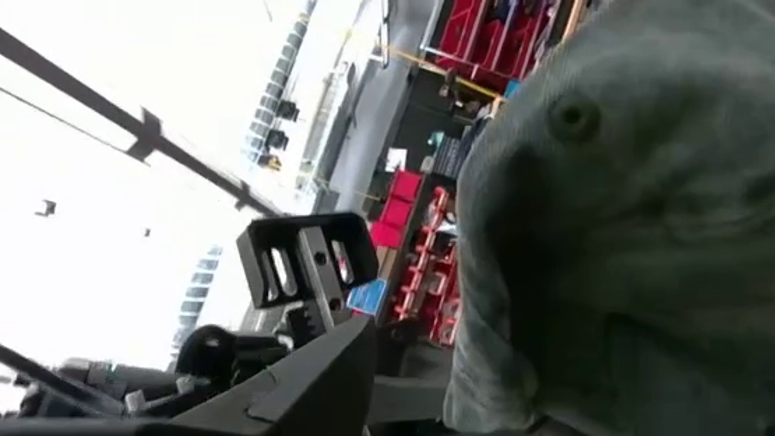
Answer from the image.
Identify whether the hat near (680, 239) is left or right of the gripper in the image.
Right.
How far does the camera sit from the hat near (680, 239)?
8.8 centimetres.
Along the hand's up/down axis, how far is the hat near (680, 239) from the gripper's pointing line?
2.8 centimetres up.
